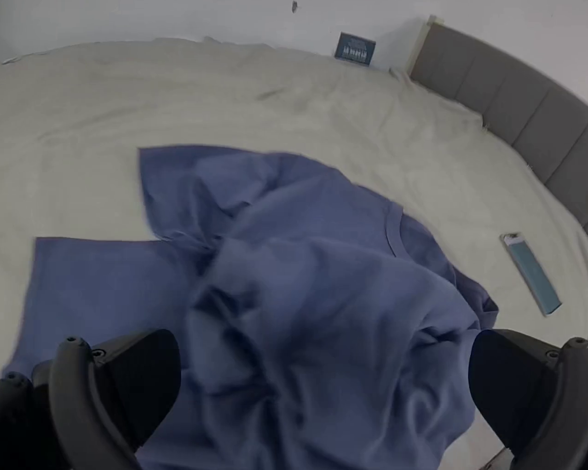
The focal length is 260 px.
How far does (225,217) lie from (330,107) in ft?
1.12

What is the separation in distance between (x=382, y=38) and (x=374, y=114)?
2.382ft

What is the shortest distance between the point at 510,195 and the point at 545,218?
118 mm

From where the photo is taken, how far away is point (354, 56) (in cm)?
93.3

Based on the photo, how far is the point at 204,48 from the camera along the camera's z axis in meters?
0.61

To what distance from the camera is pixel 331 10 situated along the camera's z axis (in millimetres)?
763

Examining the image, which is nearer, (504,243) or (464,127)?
(504,243)

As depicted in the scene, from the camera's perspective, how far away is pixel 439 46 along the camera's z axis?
75.0cm

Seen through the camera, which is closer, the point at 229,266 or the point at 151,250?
the point at 229,266

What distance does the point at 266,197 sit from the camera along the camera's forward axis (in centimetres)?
27.3

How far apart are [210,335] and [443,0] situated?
4.775ft

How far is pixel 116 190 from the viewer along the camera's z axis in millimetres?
248

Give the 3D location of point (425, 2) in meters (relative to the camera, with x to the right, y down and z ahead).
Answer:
(0.563, -1.019, 0.739)

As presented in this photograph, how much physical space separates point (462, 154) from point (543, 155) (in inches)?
11.65

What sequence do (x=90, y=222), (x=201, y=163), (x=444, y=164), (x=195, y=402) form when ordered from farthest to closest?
(x=444, y=164) → (x=201, y=163) → (x=90, y=222) → (x=195, y=402)

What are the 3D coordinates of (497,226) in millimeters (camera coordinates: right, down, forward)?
(360, -5, 373)

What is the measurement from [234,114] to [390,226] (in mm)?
290

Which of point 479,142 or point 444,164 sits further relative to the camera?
point 479,142

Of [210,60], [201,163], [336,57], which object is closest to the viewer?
[201,163]

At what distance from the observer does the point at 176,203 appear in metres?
0.26

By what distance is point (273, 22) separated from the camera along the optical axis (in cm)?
76.4

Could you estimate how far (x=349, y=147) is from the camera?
39.7 centimetres

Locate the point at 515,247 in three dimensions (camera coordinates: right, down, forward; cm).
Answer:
(37.8, 3.5, 34.4)
